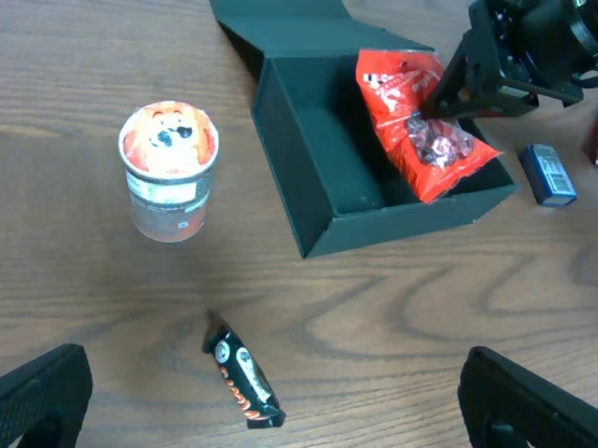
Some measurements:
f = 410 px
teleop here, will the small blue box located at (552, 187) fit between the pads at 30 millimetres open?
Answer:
No.
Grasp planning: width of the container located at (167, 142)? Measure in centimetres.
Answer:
5.9 centimetres.
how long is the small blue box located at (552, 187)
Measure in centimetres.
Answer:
8.1 centimetres.
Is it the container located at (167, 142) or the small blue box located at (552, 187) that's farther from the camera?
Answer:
The small blue box.
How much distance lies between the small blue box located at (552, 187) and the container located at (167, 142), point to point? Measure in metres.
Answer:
0.441 metres.
